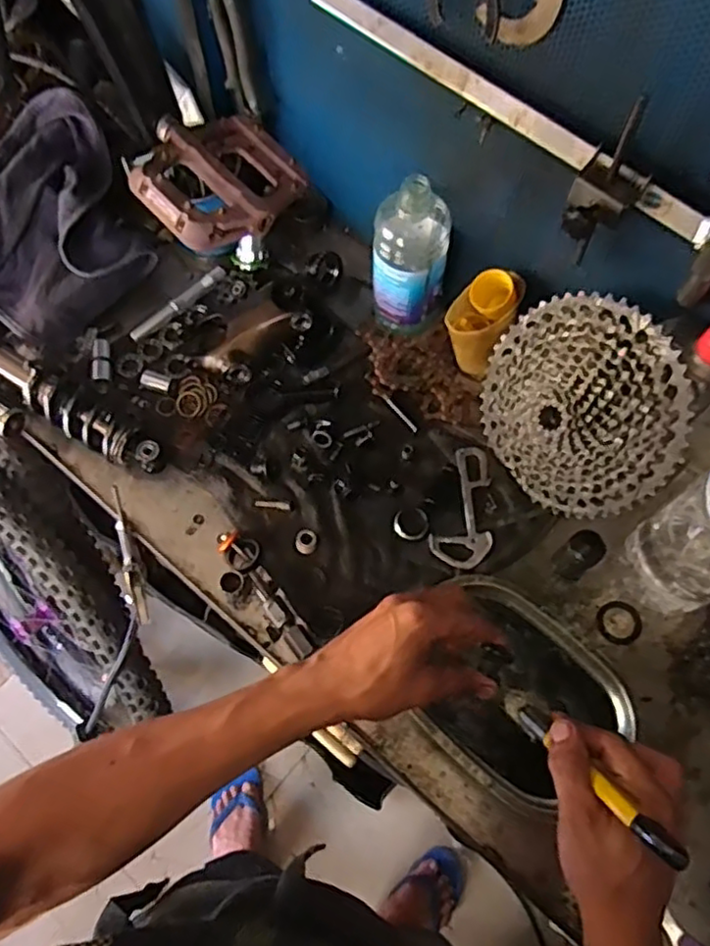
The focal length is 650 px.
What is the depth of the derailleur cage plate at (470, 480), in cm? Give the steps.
Endpoints: (485, 451), (450, 567)
Real size ≈ 12.0 cm
Size in pixels = √((485 - 450)² + (567 - 451)²) = 121 px
Distance from the camera = focal length · real size / size in pixels = 650 · 12.0 / 121 = 64.5 cm
